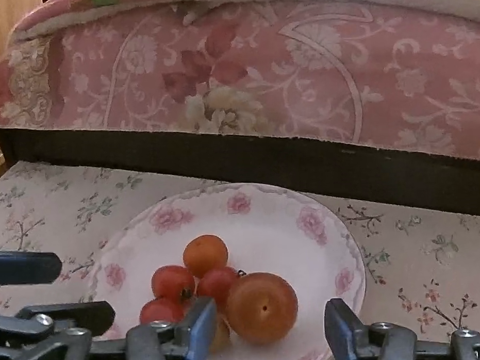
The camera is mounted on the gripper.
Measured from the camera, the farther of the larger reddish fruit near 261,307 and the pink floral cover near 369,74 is the pink floral cover.
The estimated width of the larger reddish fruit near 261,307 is 0.040 m.
